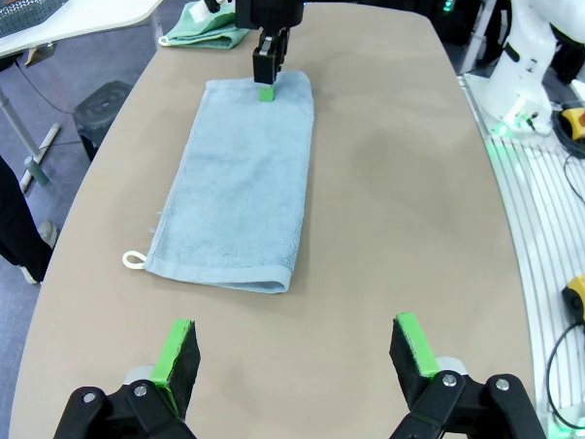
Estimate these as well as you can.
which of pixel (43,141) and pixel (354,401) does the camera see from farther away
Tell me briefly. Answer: Pixel (43,141).
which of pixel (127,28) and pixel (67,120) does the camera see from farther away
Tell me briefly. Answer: Pixel (127,28).
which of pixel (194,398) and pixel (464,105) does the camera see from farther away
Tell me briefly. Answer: Pixel (464,105).
